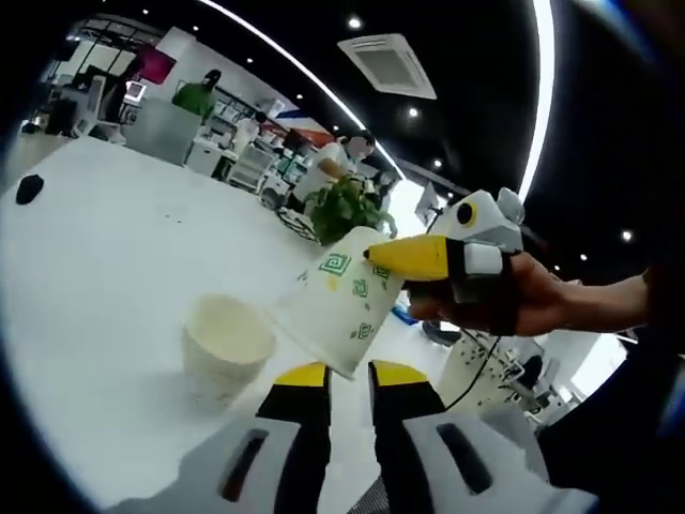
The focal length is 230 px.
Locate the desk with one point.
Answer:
(97,278)

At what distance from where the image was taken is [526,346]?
8.963 ft

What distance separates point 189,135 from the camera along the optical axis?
1.001 metres

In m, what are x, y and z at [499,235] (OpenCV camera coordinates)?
(0.144, -0.020, 0.180)

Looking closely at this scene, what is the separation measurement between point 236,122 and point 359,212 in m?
4.438

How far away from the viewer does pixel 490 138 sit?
248.5 cm

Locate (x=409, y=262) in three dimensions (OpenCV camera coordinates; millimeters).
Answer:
(36, 4, 131)

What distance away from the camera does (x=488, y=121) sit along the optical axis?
217.8 centimetres

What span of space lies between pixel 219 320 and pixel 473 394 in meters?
3.246

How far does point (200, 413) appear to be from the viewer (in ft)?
0.483

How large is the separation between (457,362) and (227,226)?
12.070ft

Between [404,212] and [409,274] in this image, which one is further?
[404,212]

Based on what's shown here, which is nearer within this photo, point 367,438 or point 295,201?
point 367,438

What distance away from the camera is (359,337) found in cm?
11.9

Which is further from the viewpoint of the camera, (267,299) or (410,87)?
(410,87)

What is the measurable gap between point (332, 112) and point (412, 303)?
19.499 ft

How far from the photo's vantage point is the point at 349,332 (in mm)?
117

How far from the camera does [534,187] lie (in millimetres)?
2635

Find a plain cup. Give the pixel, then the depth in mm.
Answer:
[225,341], 136 mm

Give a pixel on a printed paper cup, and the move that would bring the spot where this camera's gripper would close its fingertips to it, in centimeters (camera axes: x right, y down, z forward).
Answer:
[340, 310], offset (-0.1, -2.1, -0.5)
